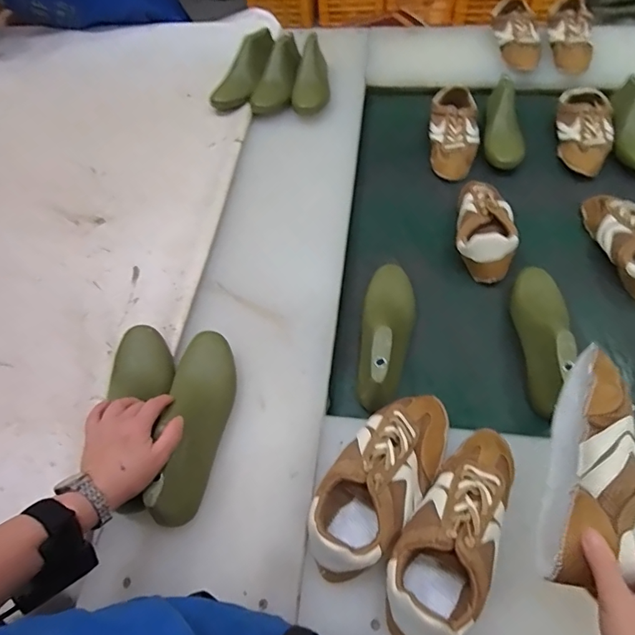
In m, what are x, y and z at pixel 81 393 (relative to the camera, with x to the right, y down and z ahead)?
(-0.323, 0.104, 0.616)

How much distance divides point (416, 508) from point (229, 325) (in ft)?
1.191

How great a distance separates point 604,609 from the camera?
339 millimetres

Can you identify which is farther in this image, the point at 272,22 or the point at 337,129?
the point at 272,22

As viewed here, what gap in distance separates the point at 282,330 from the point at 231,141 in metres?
0.493

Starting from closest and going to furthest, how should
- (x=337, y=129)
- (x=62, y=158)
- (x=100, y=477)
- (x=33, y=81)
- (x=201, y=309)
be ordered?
(x=100, y=477) → (x=201, y=309) → (x=62, y=158) → (x=337, y=129) → (x=33, y=81)

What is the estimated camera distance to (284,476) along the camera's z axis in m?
0.558

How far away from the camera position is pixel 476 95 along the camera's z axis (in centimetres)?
107.5

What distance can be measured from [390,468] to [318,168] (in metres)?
0.623

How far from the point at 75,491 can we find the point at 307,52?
0.984 metres

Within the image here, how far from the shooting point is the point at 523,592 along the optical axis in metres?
0.428

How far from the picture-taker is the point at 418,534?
17.80 inches

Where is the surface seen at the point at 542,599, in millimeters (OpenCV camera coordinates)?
(210, 262, 419)

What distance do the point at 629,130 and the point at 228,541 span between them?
103.1cm

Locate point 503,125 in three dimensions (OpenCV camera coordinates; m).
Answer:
(0.379, -0.392, 0.915)

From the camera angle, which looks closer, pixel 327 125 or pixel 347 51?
pixel 327 125

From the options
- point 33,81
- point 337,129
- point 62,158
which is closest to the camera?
point 62,158

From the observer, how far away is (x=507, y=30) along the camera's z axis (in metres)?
1.051

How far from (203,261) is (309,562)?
1.577ft

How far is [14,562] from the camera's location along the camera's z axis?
1.204 ft

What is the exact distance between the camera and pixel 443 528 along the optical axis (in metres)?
0.447

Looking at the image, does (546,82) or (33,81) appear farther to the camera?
(33,81)

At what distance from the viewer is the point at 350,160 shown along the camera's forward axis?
0.931 meters
